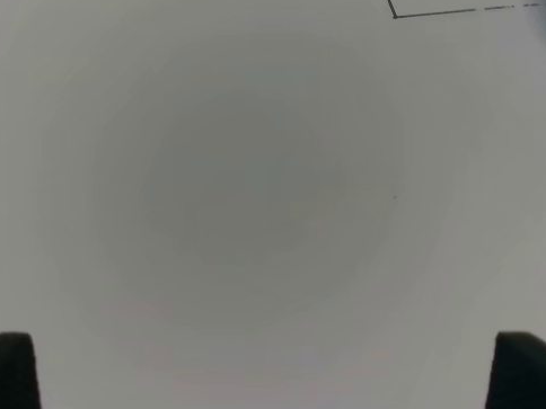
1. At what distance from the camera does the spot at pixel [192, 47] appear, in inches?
19.9
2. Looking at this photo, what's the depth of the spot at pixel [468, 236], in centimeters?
41.9
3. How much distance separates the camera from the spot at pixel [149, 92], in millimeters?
477
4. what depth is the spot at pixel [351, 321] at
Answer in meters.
0.380
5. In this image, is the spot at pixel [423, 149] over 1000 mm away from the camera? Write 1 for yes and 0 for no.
0
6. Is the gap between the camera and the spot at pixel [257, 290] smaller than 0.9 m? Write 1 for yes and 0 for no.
1
